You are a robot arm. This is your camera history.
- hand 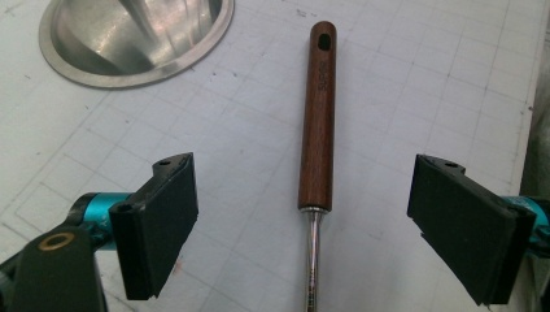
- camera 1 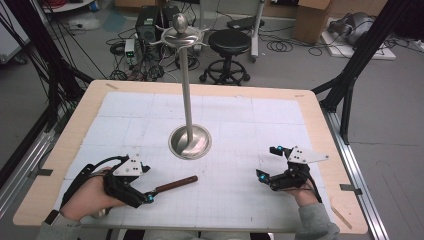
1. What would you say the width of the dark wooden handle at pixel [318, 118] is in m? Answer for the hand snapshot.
0.015 metres
